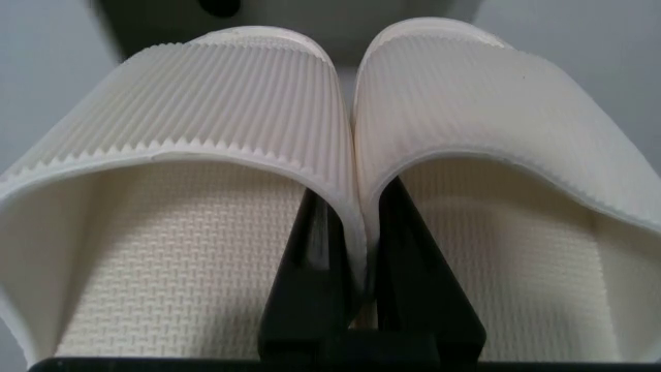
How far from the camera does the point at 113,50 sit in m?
0.25
